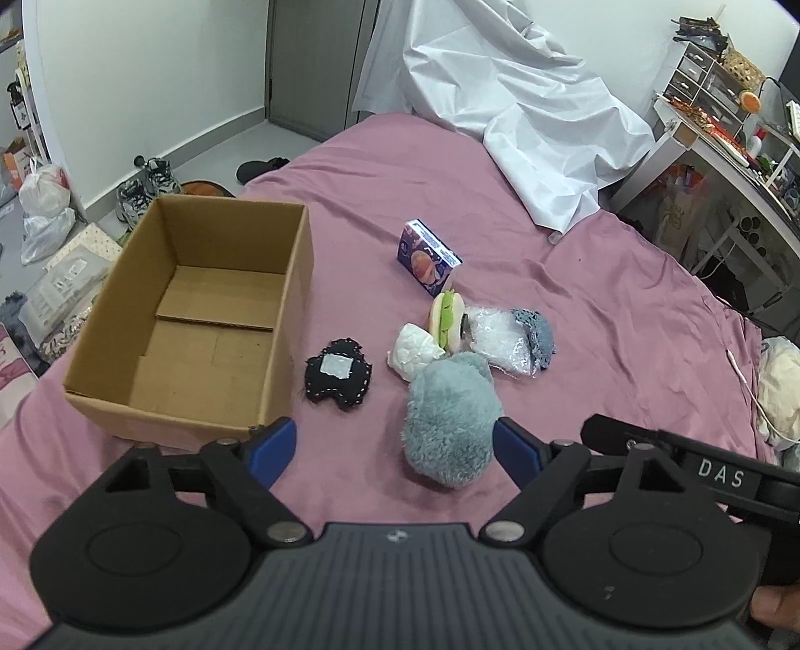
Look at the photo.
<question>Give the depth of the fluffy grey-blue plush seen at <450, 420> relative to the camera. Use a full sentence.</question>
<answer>The z-distance from the camera to the fluffy grey-blue plush seen at <450, 420> is 0.233 m.</answer>
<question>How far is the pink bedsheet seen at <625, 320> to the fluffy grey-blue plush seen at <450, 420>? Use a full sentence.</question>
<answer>The 3D distance between the pink bedsheet seen at <625, 320> and the fluffy grey-blue plush seen at <450, 420> comes to 0.310 m.</answer>
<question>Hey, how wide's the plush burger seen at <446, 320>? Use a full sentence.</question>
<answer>The true width of the plush burger seen at <446, 320> is 0.029 m.</answer>
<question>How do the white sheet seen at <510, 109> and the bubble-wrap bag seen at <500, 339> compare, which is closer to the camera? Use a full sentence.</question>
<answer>Comparing the white sheet seen at <510, 109> with the bubble-wrap bag seen at <500, 339>, the nearer to the camera is the bubble-wrap bag.</answer>
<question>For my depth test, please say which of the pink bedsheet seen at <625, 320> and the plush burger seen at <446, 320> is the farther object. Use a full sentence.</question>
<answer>Of the pink bedsheet seen at <625, 320> and the plush burger seen at <446, 320>, the one with the larger depth is the pink bedsheet.</answer>
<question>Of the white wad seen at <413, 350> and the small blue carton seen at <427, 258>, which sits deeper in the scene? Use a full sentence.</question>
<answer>Depth comparison of the white wad seen at <413, 350> and the small blue carton seen at <427, 258>: the farther is the small blue carton.</answer>
